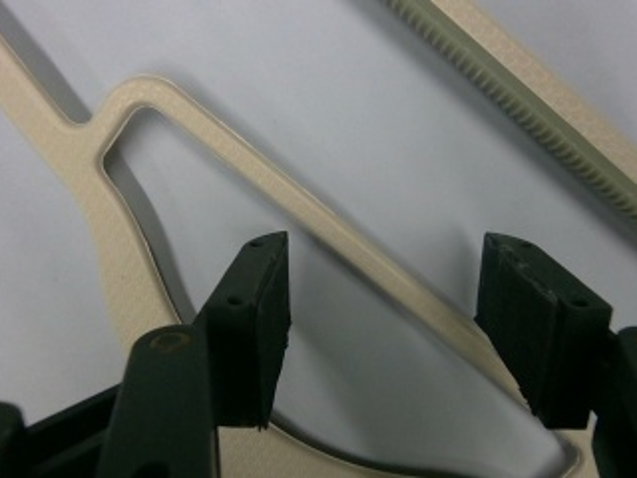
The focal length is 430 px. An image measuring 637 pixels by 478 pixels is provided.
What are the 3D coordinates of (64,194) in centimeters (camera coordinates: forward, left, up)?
(11.3, 6.4, 1.1)

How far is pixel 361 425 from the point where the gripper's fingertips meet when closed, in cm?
4.4

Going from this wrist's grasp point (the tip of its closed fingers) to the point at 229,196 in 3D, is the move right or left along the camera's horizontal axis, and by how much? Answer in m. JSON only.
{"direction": "left", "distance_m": 0.038}

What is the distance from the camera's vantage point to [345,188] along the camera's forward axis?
108 millimetres

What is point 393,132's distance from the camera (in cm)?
10.6

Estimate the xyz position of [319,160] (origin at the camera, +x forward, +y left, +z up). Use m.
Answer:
(0.108, 0.000, 0.020)

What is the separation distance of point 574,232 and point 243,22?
9.7 centimetres

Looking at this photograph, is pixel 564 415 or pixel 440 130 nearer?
pixel 564 415

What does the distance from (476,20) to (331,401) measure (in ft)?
0.336

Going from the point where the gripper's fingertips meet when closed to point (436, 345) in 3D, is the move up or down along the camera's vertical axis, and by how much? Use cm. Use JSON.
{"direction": "down", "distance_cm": 2.1}

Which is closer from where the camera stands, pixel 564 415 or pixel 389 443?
pixel 564 415

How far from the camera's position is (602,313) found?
0.204ft

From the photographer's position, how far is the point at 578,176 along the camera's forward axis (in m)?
0.104

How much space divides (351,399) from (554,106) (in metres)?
0.090

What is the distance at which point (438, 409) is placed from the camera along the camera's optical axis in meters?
0.113

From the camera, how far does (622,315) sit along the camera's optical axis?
4.22 inches

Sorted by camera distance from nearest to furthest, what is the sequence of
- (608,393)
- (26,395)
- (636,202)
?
(608,393), (636,202), (26,395)

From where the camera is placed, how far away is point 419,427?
11.4cm

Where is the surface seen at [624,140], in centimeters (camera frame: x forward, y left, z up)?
(9.9, -7.4, 2.4)

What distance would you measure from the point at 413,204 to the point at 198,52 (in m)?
0.064

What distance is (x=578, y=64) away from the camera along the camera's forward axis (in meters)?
0.101

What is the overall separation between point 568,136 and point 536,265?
0.142 feet

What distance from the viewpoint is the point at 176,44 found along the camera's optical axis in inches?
4.20

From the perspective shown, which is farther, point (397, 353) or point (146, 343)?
point (397, 353)

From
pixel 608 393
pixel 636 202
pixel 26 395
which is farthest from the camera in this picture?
pixel 26 395

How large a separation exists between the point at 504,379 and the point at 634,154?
6.4cm

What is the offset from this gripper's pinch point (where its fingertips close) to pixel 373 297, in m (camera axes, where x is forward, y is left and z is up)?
(-0.001, 0.002, -0.009)
